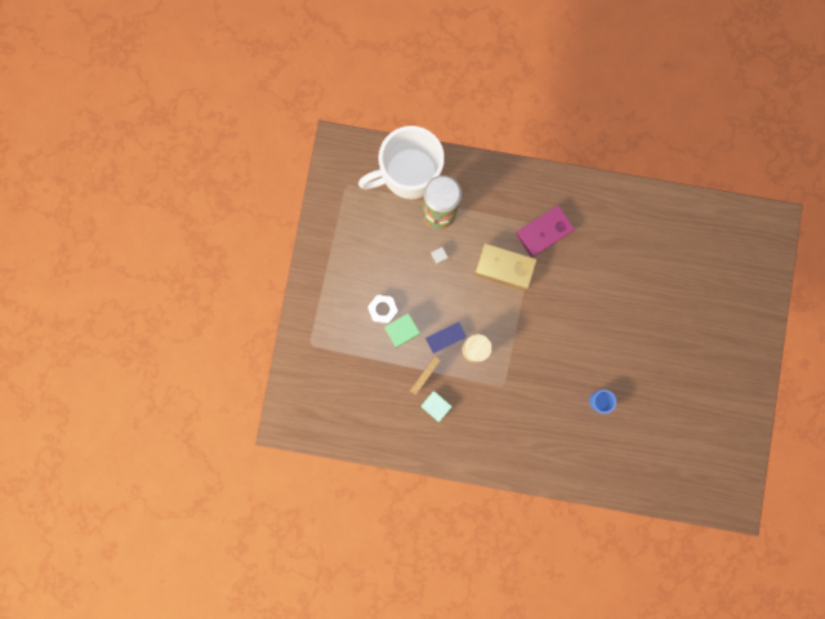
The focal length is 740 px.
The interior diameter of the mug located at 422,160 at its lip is 86mm.
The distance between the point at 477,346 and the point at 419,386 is 105mm.
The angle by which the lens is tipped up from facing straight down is 5 deg.
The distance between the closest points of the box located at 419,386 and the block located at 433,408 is 18mm.
